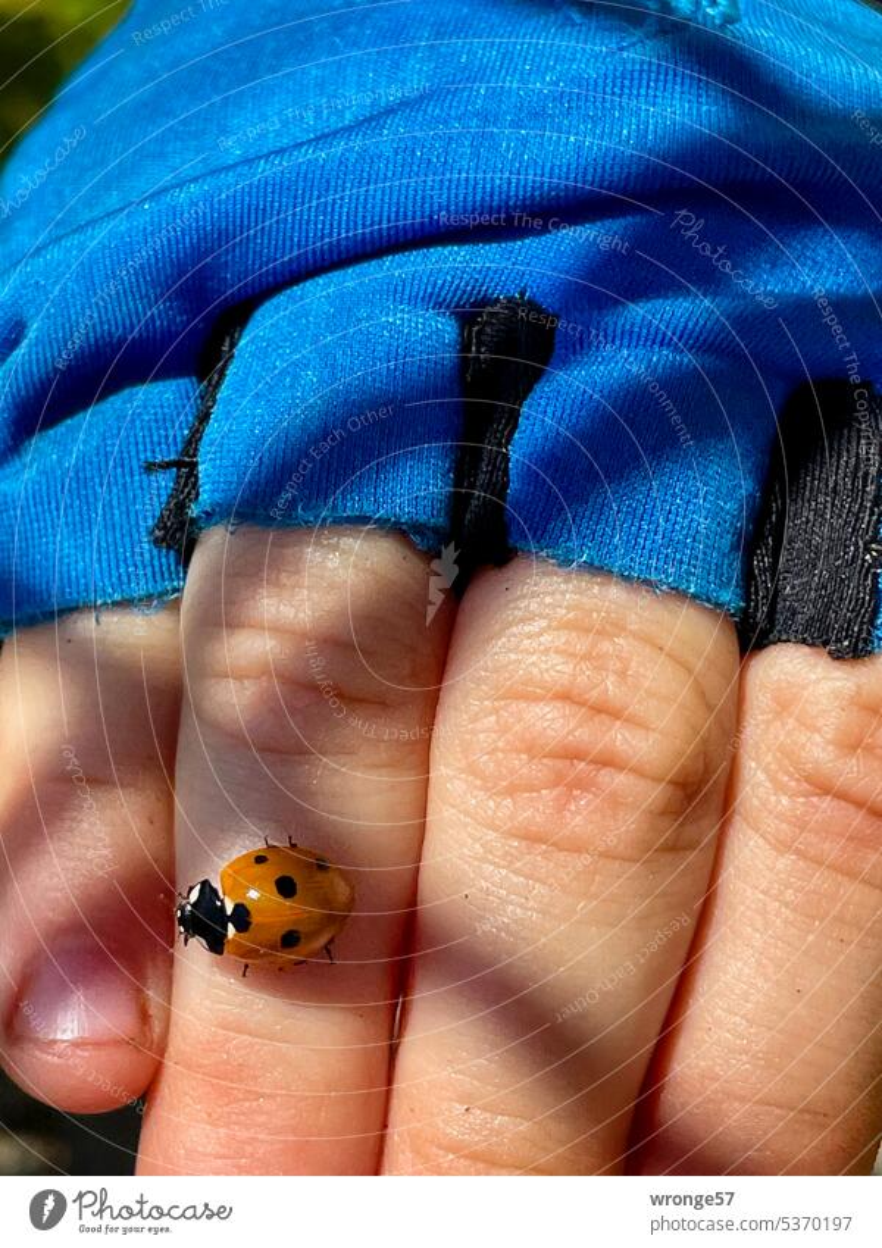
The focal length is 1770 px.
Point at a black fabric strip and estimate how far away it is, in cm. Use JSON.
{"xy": [493, 422], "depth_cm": 10.8}
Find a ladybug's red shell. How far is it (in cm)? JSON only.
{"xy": [282, 904], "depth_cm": 10.2}
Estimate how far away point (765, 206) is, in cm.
10.9
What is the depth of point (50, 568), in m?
0.112
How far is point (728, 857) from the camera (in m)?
0.109
